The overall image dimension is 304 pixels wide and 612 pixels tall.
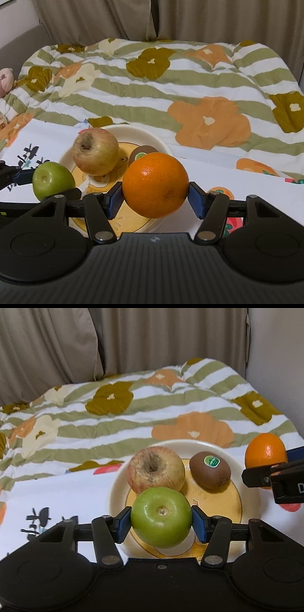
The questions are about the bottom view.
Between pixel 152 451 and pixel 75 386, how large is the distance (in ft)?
3.235

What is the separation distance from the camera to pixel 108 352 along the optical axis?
92.4 centimetres

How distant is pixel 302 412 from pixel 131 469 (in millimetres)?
944

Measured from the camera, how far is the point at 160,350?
1013 mm

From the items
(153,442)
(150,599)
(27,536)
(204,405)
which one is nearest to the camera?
(150,599)

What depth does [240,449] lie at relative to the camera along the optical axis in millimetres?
316

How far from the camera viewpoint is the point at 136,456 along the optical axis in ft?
0.692

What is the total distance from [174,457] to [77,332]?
100.7cm

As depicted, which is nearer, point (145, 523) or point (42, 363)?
point (145, 523)

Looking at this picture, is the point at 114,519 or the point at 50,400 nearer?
the point at 114,519

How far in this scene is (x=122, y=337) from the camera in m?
0.911

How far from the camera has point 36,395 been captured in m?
1.107

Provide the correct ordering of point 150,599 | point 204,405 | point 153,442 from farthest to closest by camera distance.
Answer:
point 204,405
point 153,442
point 150,599

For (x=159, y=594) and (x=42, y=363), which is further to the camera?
(x=42, y=363)

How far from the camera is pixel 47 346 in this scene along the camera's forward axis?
832mm

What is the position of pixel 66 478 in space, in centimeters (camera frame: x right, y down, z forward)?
(-15.8, 3.2, 29.4)

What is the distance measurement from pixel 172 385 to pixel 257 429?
498 millimetres

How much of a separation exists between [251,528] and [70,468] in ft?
1.977

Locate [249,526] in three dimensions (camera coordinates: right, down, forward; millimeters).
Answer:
(56, 38, 84)

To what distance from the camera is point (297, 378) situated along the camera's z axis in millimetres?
591

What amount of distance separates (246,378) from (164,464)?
130.9 cm

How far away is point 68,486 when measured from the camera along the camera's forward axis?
278 millimetres

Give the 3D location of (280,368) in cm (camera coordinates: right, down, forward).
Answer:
(72.5, -54.7, 69.4)
